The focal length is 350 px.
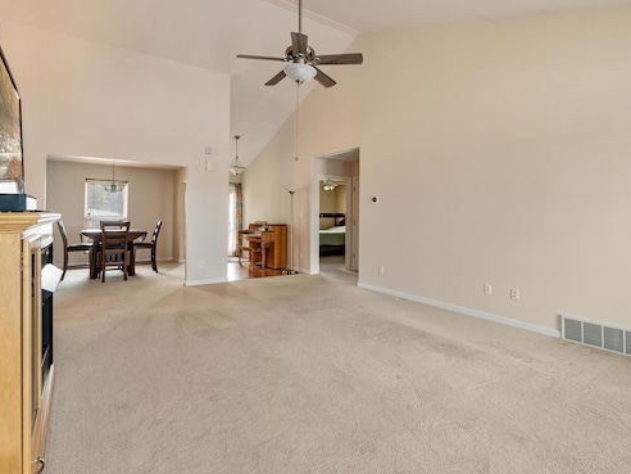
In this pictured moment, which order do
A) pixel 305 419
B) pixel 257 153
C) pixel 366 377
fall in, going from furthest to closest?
1. pixel 257 153
2. pixel 366 377
3. pixel 305 419

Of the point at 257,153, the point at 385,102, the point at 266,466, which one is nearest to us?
the point at 266,466

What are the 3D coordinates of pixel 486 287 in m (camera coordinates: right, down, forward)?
(1.93, 0.56, 3.92)

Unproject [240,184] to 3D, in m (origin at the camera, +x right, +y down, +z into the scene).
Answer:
(-2.12, -1.49, 10.07)

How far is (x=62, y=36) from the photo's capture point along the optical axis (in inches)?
185

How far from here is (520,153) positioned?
3.61 meters

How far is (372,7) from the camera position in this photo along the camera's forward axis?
4.33 meters

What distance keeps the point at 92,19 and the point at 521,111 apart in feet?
17.0

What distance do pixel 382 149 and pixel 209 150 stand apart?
279cm

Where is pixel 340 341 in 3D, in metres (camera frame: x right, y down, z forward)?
(0.23, 0.93, 3.14)

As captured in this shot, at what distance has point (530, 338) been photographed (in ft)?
10.8

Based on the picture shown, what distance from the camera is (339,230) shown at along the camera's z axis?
375 inches

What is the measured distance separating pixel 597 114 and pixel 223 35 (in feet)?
15.0

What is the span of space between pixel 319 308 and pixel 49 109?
4.35m

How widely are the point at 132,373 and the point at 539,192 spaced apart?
12.7ft

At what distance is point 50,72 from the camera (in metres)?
4.65

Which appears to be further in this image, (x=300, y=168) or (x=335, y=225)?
(x=335, y=225)

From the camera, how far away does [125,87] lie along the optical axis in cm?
513

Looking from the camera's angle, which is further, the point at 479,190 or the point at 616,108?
the point at 479,190

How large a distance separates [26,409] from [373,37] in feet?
18.8

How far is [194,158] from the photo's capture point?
5.68 m

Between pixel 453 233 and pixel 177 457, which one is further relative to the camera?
pixel 453 233

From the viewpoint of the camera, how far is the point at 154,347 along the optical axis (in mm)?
2957
